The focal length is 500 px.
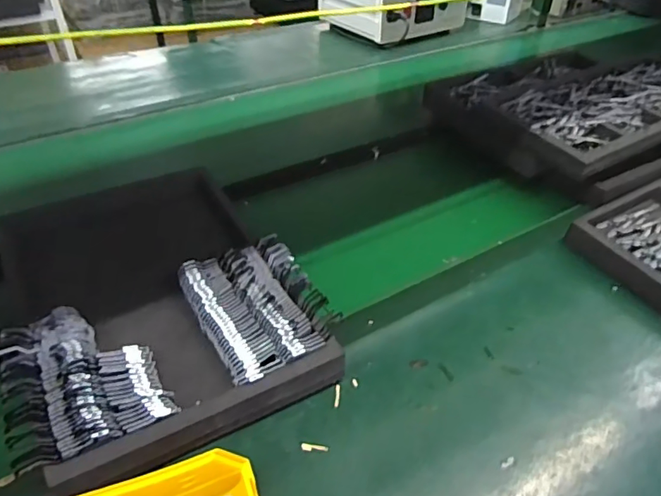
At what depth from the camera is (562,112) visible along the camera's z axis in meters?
0.868

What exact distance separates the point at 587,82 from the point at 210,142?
0.772 metres

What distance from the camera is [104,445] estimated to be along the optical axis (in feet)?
1.500

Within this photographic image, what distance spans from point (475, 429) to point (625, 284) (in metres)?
0.343

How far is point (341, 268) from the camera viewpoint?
682 millimetres

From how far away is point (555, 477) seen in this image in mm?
477

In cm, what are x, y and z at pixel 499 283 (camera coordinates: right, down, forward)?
(23.2, 5.2, 67.8)

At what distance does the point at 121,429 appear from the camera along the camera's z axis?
18.47 inches

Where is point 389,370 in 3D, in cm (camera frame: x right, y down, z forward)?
(7.0, 14.6, 58.0)

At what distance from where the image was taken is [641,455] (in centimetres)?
49.7

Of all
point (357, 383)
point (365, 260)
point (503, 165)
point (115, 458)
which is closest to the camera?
point (115, 458)

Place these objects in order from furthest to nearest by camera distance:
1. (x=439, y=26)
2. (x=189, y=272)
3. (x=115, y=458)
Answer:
(x=439, y=26) > (x=189, y=272) > (x=115, y=458)

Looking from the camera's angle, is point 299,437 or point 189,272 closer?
point 299,437

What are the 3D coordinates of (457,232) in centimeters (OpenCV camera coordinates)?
(19.4, -2.0, 76.8)

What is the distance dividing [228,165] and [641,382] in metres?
0.983

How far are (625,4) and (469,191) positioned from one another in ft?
4.059

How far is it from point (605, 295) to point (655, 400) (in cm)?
16.8

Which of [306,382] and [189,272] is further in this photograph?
[189,272]

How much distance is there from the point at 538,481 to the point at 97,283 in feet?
2.113

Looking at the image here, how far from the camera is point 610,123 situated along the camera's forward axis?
2.757 feet

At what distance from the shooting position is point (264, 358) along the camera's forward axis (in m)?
0.527

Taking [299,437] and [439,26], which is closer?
[299,437]

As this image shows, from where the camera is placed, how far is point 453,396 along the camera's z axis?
0.552 meters
